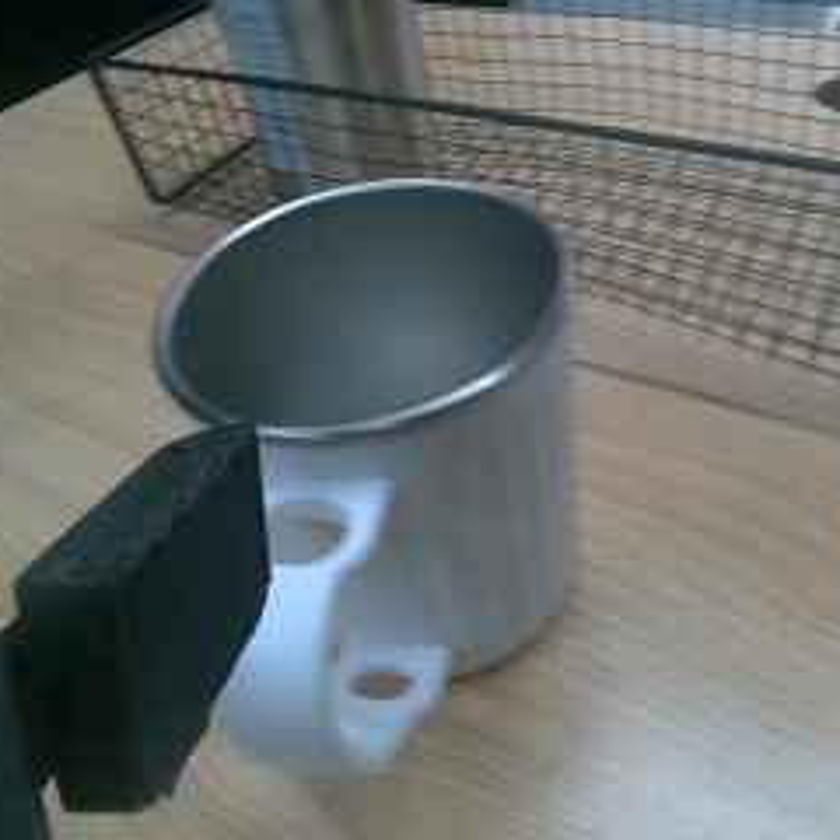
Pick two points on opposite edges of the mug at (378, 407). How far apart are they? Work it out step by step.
Physical span ≈ 12.6 cm
Endpoints: (339, 190), (433, 707)
Apparent span = √((433 - 339)² + (707 - 190)²) = 525 px
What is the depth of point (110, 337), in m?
0.333
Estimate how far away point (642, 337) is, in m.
0.289
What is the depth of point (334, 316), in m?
0.202
